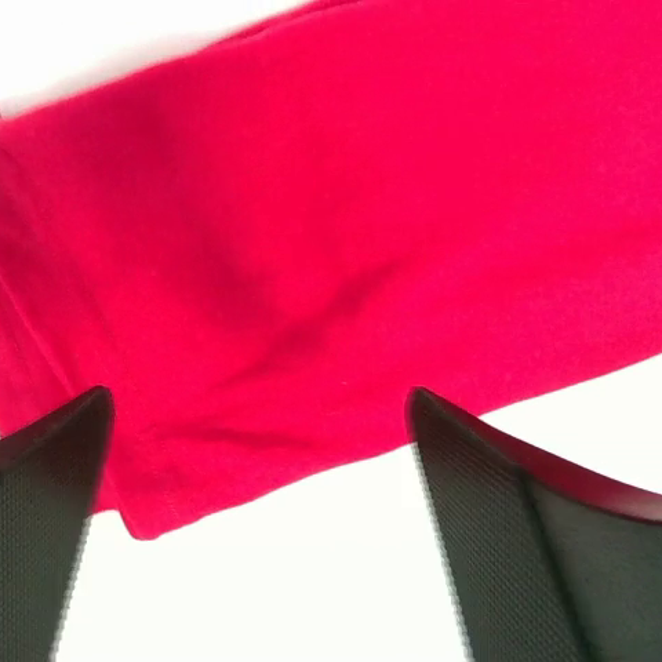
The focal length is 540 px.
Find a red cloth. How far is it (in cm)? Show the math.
Pixel: (334, 210)
Edge pixels: (259, 27), (398, 446)
Apparent size = sqrt((398 - 259)**2 + (446 - 27)**2) = 441 px
Real size ~ 14.9 cm
Depth = focal length * real size / apparent size = 540 * 14.9 / 441 = 18.2 cm
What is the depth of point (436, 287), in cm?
18.4
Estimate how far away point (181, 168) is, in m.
0.167
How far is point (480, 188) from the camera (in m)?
0.173
